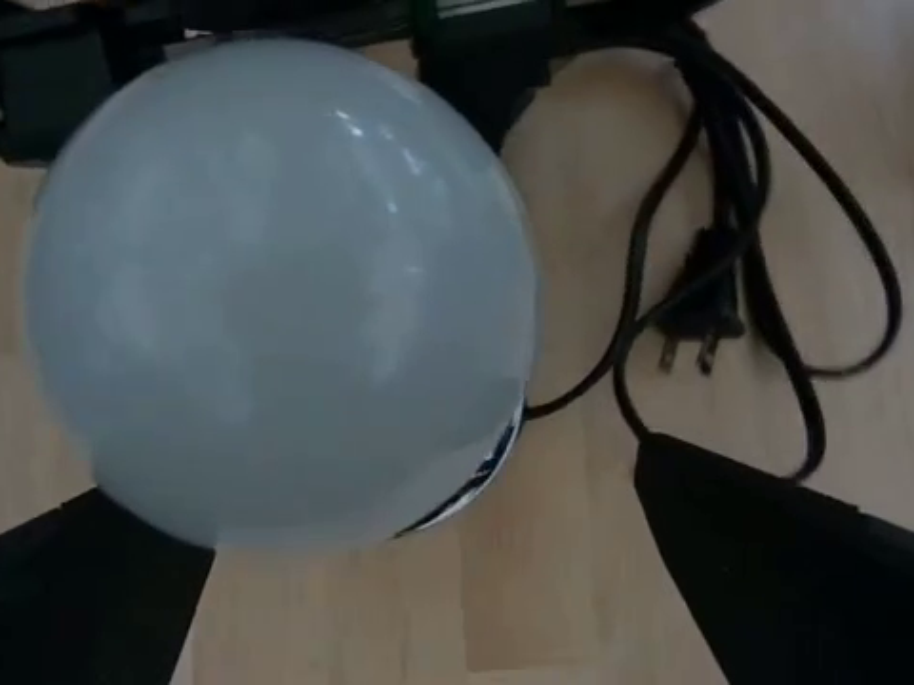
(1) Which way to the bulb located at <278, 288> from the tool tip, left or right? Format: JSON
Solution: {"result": "left"}
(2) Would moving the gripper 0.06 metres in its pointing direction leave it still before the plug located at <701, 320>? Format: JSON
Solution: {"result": true}
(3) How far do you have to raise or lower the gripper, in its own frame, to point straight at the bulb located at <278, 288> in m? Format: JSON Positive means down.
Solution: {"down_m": -0.039}
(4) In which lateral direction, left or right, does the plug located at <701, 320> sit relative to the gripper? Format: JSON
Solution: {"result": "right"}
